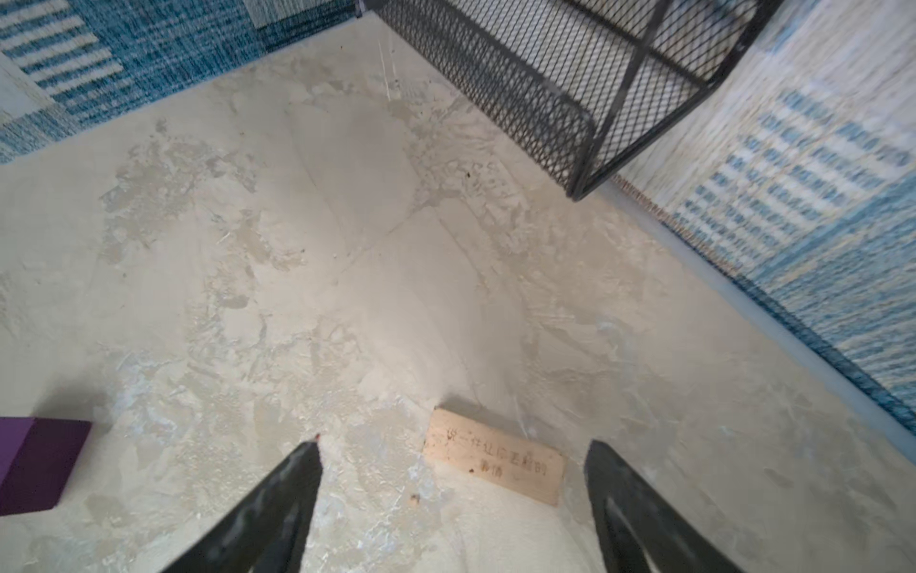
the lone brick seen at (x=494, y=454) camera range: 174mm.
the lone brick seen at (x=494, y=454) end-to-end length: 76mm.
